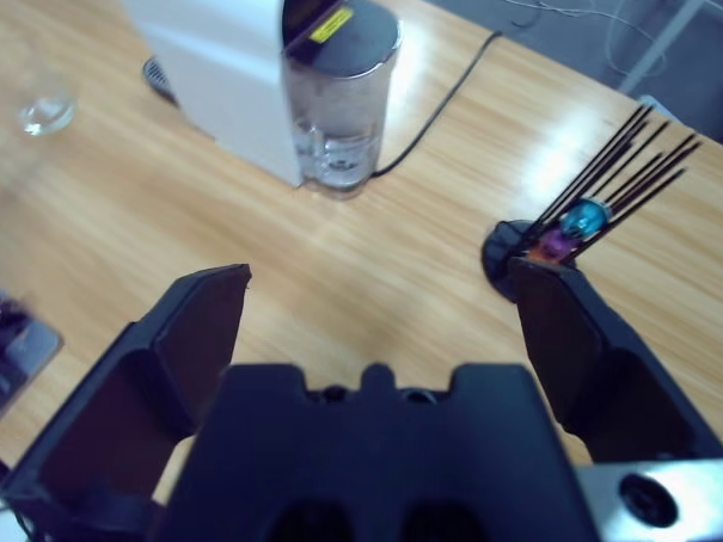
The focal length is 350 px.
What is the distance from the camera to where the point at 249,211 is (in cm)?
42.3

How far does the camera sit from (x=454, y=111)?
1.644 ft

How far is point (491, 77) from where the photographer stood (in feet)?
1.74

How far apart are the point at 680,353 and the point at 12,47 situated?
972mm

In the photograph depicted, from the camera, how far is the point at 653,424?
0.198 ft

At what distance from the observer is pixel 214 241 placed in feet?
1.33

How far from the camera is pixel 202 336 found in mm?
91

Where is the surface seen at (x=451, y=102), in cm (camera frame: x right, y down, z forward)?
(12.7, -24.0, 50.7)

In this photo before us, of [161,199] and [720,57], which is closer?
[161,199]

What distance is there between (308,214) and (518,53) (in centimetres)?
43.2

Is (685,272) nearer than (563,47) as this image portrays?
Yes

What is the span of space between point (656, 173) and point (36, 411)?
56.2 centimetres

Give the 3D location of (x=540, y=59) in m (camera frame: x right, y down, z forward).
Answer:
(0.280, -0.332, 0.552)

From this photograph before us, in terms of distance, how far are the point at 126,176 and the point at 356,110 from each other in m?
0.30

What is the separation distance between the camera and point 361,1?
318 mm

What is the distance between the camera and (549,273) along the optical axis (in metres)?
0.09

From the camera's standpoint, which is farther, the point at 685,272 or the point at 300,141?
the point at 685,272
